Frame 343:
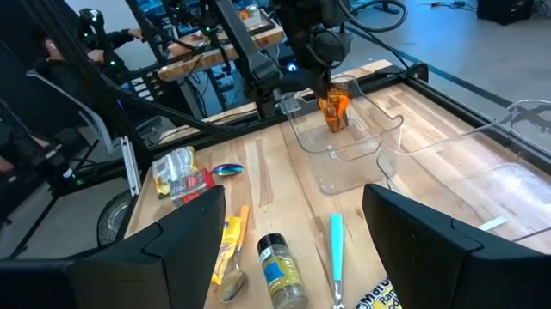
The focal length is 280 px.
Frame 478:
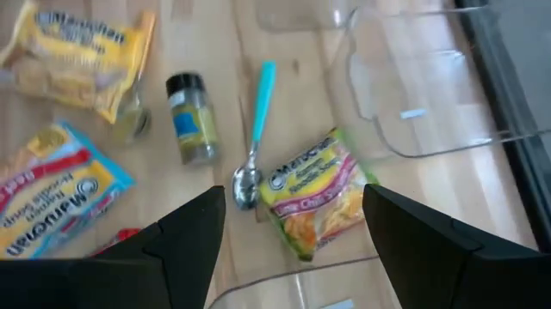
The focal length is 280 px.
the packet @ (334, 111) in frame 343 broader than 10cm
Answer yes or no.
no
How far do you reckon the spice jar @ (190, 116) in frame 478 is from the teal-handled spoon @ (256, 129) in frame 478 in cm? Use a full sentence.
The segment joining the spice jar @ (190, 116) in frame 478 and the teal-handled spoon @ (256, 129) in frame 478 has a length of 8.1cm.
